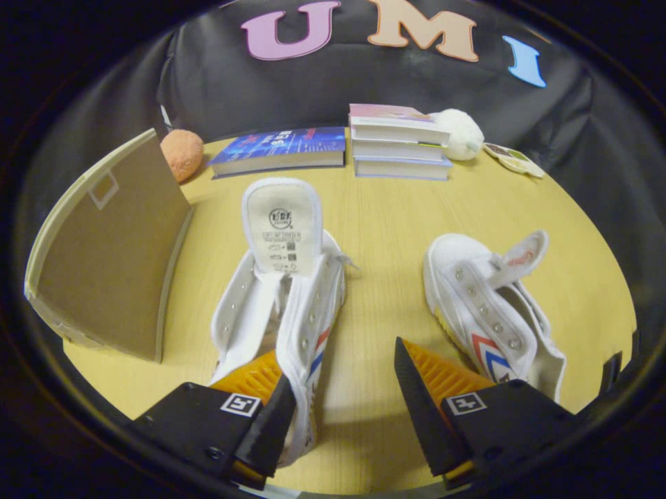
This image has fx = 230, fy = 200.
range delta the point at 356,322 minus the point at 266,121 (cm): -43.2
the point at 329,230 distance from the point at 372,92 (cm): 58.2
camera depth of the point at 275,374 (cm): 10.1
